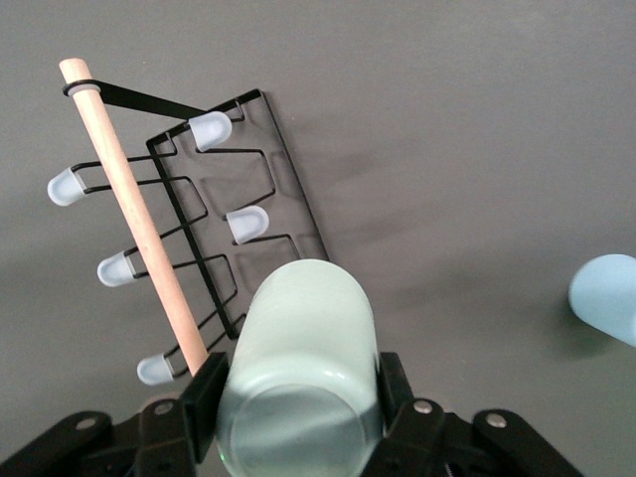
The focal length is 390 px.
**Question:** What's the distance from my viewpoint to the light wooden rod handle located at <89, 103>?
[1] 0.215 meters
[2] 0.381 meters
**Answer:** 1

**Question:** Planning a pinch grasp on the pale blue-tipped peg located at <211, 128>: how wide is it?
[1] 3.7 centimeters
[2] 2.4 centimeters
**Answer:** 2

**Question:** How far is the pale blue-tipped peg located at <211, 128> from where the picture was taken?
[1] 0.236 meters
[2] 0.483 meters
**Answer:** 1

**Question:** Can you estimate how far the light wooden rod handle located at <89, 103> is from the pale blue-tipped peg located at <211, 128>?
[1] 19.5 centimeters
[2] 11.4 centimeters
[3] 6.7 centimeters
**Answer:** 3

